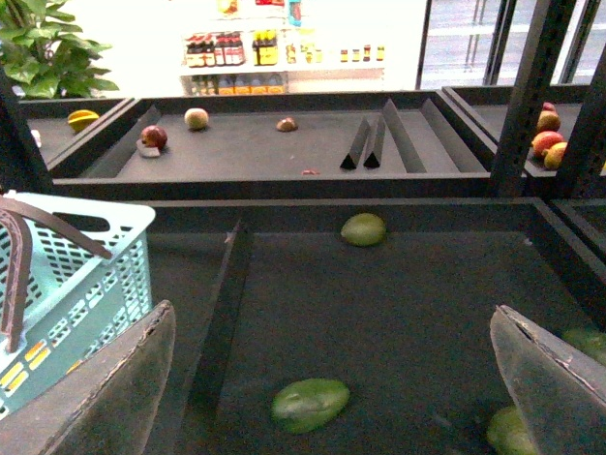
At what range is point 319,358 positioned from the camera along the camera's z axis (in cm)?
57.6

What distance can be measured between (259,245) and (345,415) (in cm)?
40.9

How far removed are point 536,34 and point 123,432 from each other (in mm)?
811

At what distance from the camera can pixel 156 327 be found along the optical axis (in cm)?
8.6

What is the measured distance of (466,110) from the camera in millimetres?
1212

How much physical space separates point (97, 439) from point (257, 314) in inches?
23.71

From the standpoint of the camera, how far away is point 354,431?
0.47 m

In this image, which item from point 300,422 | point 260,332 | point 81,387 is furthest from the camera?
point 260,332

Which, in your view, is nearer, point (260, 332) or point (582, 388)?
point (582, 388)

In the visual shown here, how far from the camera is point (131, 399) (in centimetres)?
7.7

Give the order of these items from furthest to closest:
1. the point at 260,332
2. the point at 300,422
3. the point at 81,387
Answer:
the point at 260,332, the point at 300,422, the point at 81,387

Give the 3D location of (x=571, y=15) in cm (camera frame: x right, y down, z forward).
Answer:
(43.7, -34.6, 62.7)

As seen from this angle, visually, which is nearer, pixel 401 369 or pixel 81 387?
pixel 81 387

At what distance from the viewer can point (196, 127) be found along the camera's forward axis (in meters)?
1.35

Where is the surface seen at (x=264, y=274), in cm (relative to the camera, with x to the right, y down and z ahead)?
(-7.4, 9.1, 74.4)

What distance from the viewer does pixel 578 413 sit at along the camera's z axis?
72 mm

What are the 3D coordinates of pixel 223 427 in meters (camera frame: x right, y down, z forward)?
(-0.102, 0.255, 0.485)

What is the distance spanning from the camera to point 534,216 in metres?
0.78

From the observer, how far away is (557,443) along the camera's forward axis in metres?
0.08

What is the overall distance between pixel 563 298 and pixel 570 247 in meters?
0.09

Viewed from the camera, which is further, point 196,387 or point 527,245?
point 527,245

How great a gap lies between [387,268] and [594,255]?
35.8 cm
